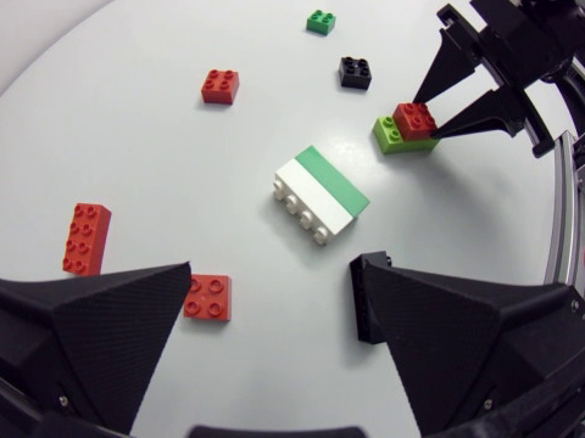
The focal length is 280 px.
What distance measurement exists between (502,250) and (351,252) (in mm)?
172

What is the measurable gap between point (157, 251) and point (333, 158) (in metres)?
0.171

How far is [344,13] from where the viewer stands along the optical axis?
0.336 m

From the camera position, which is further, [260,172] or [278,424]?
[260,172]

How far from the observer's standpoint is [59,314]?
0.120ft

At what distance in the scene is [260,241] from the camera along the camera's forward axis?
21.4cm

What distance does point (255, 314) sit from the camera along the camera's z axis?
196mm

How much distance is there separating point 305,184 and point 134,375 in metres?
0.163

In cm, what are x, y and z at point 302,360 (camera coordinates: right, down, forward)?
(0.9, 10.5, 18.6)

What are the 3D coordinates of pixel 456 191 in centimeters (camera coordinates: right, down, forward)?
(16.5, -2.4, 24.2)

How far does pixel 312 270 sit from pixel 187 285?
0.118 meters

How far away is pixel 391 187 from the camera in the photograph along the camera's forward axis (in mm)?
238

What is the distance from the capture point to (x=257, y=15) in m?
0.320

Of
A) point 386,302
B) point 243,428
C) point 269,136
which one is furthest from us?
point 269,136

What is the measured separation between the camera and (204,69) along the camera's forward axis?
0.898ft

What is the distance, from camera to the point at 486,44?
0.146m

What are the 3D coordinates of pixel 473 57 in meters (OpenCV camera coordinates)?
(0.163, -0.136, 0.174)

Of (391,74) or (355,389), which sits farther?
(391,74)

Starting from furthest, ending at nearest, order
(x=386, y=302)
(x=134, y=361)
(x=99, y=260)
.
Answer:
(x=99, y=260) → (x=386, y=302) → (x=134, y=361)

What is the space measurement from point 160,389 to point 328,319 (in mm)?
144

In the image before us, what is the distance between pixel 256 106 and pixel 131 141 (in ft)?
0.439

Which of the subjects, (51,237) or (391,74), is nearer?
(51,237)

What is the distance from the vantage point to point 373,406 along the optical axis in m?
0.175
